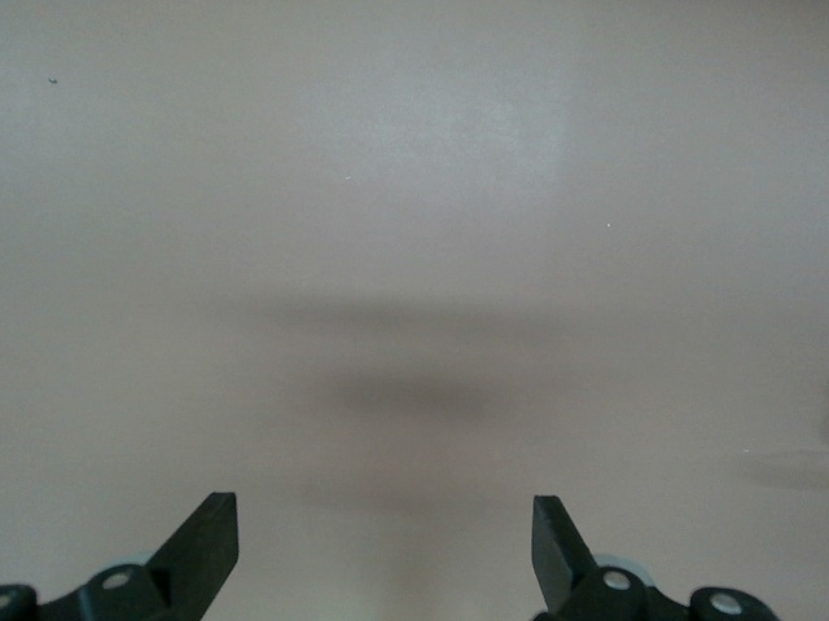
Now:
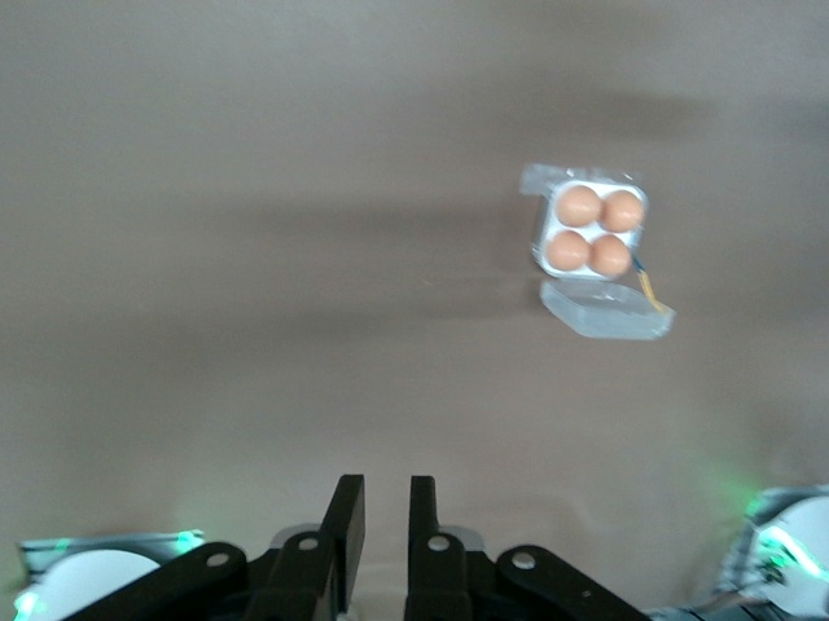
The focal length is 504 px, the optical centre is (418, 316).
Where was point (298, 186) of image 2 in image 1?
[647, 360]
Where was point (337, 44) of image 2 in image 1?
[700, 252]
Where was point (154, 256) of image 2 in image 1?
[517, 410]
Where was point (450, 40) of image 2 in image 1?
[796, 248]
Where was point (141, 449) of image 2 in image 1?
[459, 577]
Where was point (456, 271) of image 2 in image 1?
[776, 440]
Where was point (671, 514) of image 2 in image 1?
out of view
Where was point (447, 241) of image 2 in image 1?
[771, 413]
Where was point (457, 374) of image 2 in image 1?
[764, 541]
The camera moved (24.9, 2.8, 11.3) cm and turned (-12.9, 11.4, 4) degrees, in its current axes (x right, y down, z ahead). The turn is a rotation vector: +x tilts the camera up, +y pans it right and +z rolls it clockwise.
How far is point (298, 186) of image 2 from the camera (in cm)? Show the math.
Match in image 1: (647, 360)
Lens distortion: small
With the camera's turn undone = (647, 360) rotated by (12.9, -11.4, -4) degrees = (534, 235)
Disparity in x = 534 - 298 = 236 px
Pixels from centre = 534 - 418 = 116 px
Depth = (focal length × move right - pixels from centre × move ahead) / disparity = (504 × 24.9 - 116 × 11.3) / 236 = (12549.6 - 1310.8) / 236 = 11238.8 / 236 = 47.6 cm
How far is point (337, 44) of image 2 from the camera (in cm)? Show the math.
Match in image 1: (700, 252)
Lens distortion: small
With the camera's turn undone = (700, 252) rotated by (12.9, -11.4, -4) degrees = (583, 126)
Disparity in x = 583 - 337 = 246 px
Pixels from centre = 583 - 418 = 165 px
Depth = (focal length × move right - pixels from centre × move ahead) / disparity = (504 × 24.9 - 165 × 11.3) / 246 = (12549.6 - 1864.5) / 246 = 10685.1 / 246 = 43.4 cm
